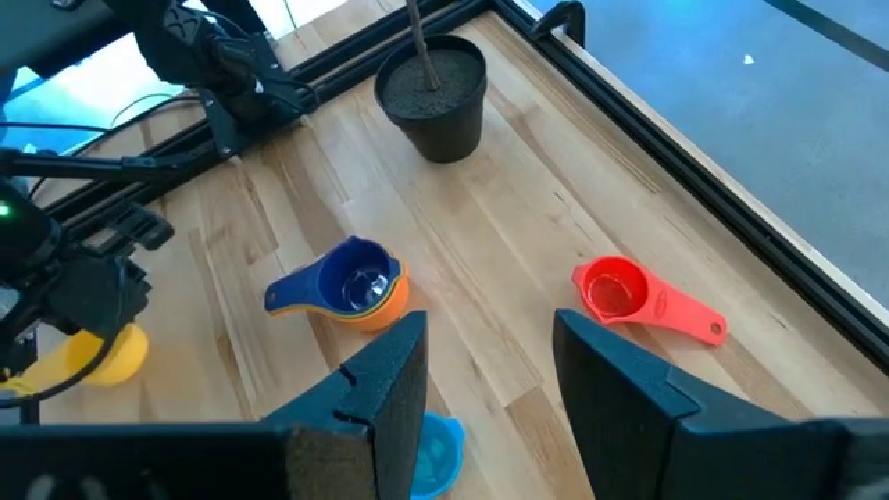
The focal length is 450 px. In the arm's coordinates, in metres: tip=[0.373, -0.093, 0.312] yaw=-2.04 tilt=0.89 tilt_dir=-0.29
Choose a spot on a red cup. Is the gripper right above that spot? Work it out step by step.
Red cup: at (628, 296)
Going straight down, the gripper lands at: (549, 453)
Offset right in the image ~ 0.086 m
Offset up in the image ~ 0.129 m
Image right, in the arm's axes = (cos(yaw), sin(yaw)) = (cos(-2.04), sin(-2.04)) = (-0.452, -0.892)
Image up, in the arm's axes = (-sin(yaw), cos(yaw)) = (0.892, -0.452)
Move = offset right * image right + offset up * image up = 0.086 * (-0.452, -0.892) + 0.129 * (0.892, -0.452) = (0.076, -0.135) m
New position = tip + move = (0.373, -0.093) + (0.076, -0.135) = (0.449, -0.228) m
Length of the move = sqrt(0.076**2 + (-0.135)**2) = 0.155 m
Lined up (within 0.02 m)? 0.155 >= 0.02, so no
